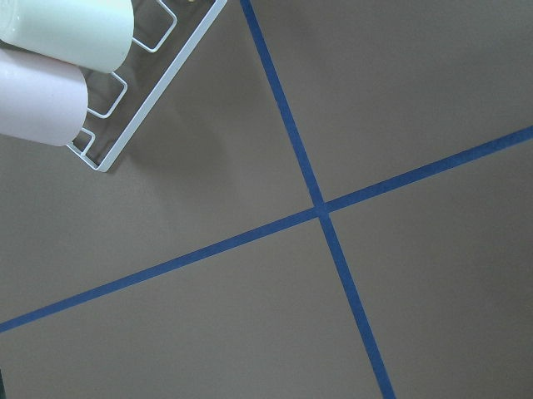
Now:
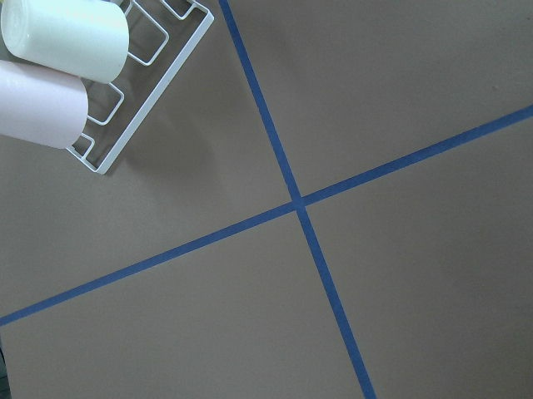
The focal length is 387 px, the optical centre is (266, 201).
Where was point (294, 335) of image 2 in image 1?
[315, 354]
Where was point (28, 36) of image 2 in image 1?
[18, 18]
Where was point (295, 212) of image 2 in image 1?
[317, 219]
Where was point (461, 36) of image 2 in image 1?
[509, 23]
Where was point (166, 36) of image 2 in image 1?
[174, 19]
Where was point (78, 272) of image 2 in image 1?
[79, 278]
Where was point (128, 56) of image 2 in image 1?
[133, 41]
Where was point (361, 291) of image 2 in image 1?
[390, 308]
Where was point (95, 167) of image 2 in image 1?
[96, 164]
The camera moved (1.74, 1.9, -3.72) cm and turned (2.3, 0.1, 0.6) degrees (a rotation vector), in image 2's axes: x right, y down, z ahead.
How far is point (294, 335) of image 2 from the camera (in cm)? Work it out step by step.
In image 1: (315, 354)
Lens distortion: small
Corrected for the turn = (315, 354) rotated by (-2.3, -0.1, -0.6) degrees = (317, 372)
Parallax in y = 372 - 335 = 37 px
Pixels from centre = 372 - 201 = 171 px
Depth = (focal length × move down - pixels from centre × move ahead) / parallax = (387 × 1.9 - 171 × (-3.72)) / 37 = (735.3 - (-636.12)) / 37 = 1371.42 / 37 = 37.1 cm
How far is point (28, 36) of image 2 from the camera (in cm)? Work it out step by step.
In image 1: (18, 18)
Lens distortion: small
Corrected for the turn = (18, 18) rotated by (-2.3, -0.1, -0.6) degrees = (20, 39)
Parallax in x = 20 - 28 = -8 px, too small to triangulate
Depth by eye ≈ 30.9 cm
